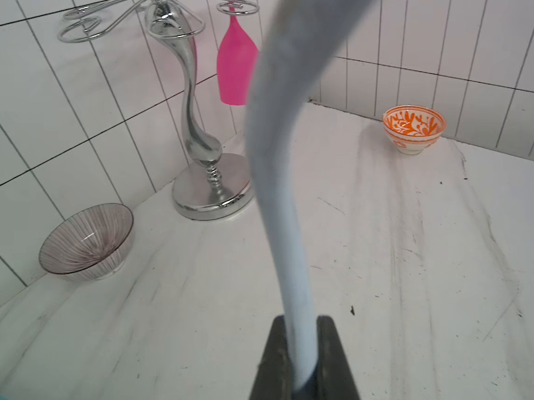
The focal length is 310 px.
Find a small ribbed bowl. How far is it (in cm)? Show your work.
Location: (85, 250)
Opposite edges: (44, 242), (131, 242)
Apparent span = 131 - 44 = 87 px
True span: about 11.3 cm
Distance = focal length * true span / apparent span = 310 * 11.3 / 87 = 40.3 cm
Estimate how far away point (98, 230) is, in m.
0.46
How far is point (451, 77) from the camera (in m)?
0.64
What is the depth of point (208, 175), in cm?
52.6
